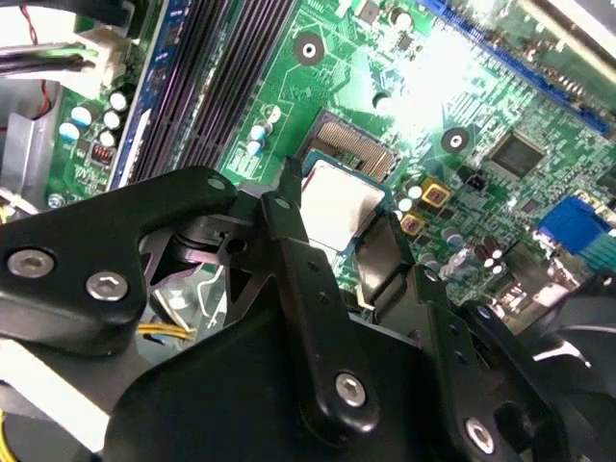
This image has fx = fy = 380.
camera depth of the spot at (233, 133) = 7 inches
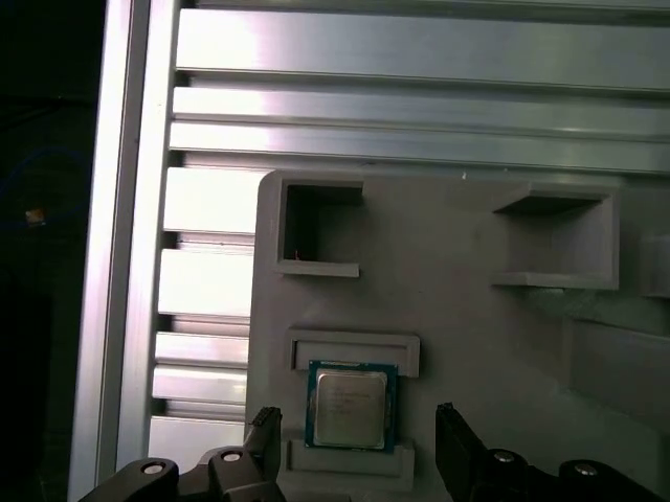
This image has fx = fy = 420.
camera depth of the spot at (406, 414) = 7 inches
